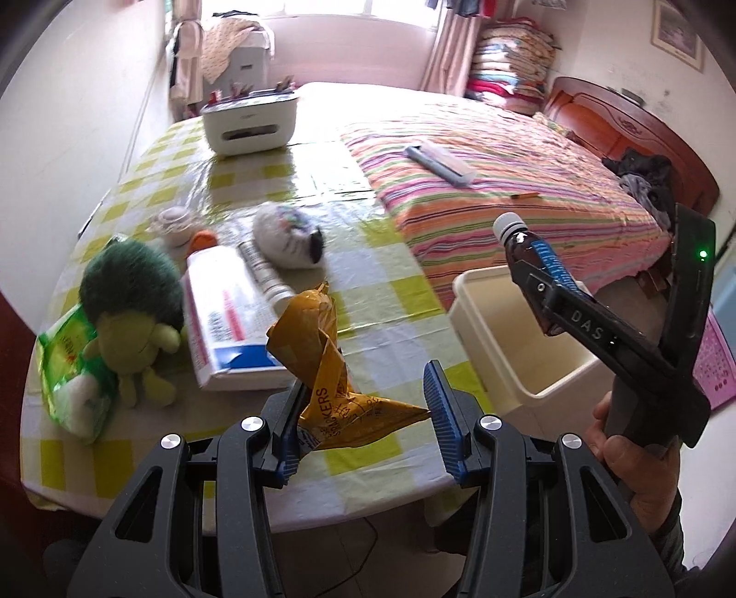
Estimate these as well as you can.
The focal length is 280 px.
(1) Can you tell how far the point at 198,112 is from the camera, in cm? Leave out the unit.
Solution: 141.1
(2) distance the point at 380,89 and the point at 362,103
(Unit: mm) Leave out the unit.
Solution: 457
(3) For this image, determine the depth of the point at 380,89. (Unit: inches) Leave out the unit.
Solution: 45.2
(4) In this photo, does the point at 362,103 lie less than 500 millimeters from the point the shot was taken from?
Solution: No
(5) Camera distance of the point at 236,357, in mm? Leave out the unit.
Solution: 170
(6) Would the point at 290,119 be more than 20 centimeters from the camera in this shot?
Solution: Yes
